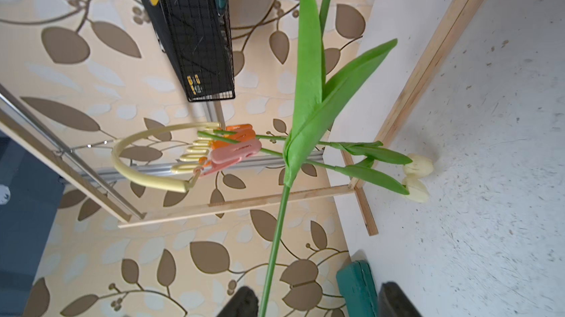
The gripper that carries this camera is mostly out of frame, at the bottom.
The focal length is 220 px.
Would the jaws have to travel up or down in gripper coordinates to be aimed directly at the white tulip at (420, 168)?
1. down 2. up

1

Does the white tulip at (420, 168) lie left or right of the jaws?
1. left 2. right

2

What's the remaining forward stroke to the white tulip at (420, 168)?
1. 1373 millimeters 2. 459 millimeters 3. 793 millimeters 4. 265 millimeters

4

